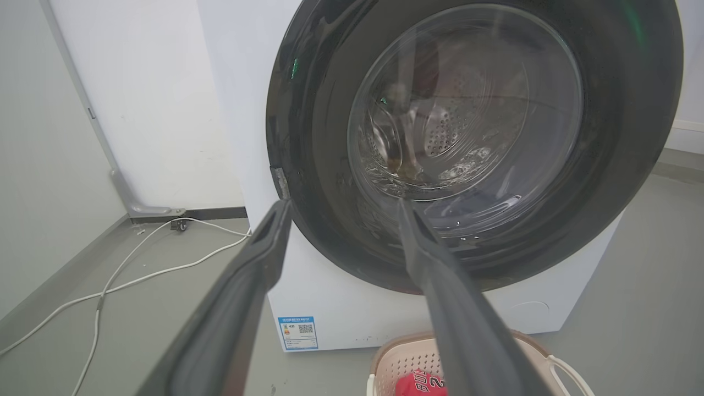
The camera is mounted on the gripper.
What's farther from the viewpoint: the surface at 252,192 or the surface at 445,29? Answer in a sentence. The more distant is the surface at 252,192.
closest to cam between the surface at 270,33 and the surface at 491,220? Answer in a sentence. That's the surface at 270,33.
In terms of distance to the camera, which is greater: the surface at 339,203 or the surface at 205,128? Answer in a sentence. The farther one is the surface at 205,128.
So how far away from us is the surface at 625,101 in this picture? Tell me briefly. Estimated at 0.31 m.
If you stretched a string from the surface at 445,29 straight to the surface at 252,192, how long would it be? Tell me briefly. About 0.32 m apart.
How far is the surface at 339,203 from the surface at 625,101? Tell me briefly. About 0.38 m, straight-line.
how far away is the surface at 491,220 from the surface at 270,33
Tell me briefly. Around 0.40 m.
